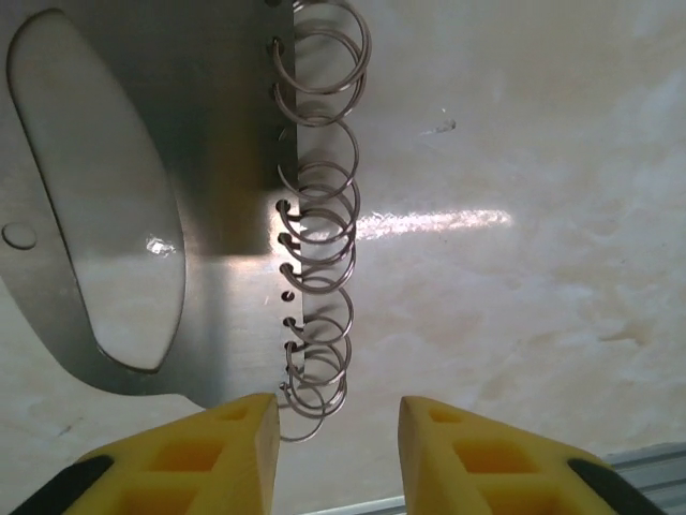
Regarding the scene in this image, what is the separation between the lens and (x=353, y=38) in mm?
104

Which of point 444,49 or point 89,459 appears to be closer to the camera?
point 89,459

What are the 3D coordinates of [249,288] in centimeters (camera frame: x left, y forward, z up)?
(2.7, 13.3, -0.8)

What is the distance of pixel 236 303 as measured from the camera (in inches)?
5.32

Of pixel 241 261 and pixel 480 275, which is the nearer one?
pixel 241 261

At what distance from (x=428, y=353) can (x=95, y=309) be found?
4.55 inches

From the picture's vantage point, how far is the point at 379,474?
194 millimetres

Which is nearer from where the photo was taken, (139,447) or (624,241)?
(139,447)

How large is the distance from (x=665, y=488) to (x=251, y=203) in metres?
0.304

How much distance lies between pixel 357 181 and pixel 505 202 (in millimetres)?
50

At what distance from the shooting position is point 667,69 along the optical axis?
4.85 inches

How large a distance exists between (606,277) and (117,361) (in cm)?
17.8

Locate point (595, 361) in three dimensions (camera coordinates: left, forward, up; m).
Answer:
(-0.113, 0.182, -0.044)

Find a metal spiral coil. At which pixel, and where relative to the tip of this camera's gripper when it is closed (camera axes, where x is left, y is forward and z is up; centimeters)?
(322, 247), offset (0.5, 3.8, 3.9)

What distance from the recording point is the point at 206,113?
0.347 ft

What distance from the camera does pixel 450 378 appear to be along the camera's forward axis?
0.171m

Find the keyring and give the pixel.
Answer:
[355, 191]

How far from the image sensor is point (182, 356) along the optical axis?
14.1 centimetres

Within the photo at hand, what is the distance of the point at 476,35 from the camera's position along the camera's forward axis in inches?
4.30
